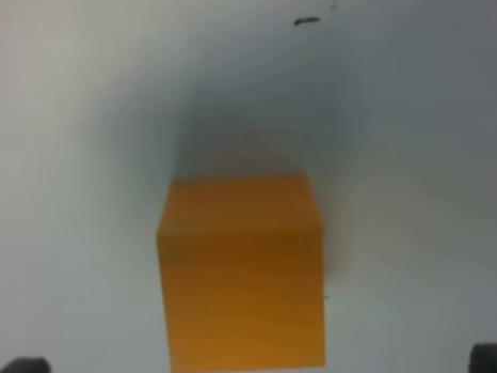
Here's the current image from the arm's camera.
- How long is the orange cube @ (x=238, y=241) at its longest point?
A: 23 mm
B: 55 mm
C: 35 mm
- B
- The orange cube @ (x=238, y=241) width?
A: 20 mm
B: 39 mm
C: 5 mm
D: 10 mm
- B
